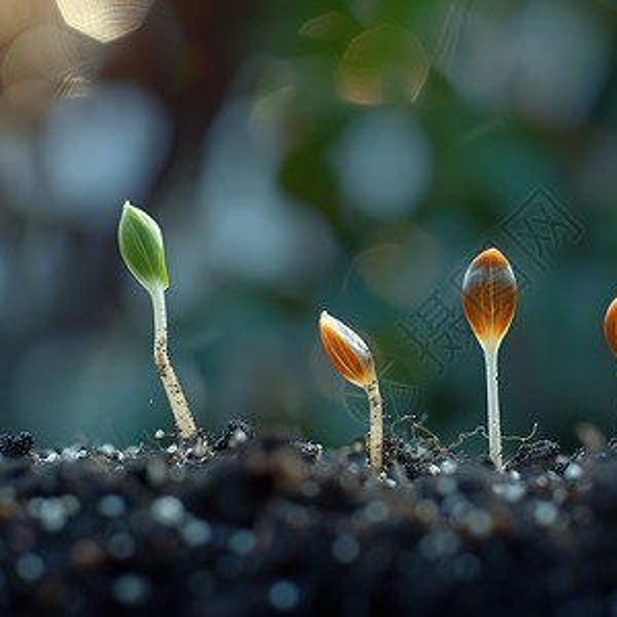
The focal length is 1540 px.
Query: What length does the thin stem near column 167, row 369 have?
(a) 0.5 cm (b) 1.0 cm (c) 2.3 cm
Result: (c)
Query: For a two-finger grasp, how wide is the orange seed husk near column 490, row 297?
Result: 0.8 cm.
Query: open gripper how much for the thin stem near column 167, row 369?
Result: 0.2 cm.
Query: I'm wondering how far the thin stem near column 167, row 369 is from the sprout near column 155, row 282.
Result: 1.3 cm.
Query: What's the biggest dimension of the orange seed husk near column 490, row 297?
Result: 1.3 cm.
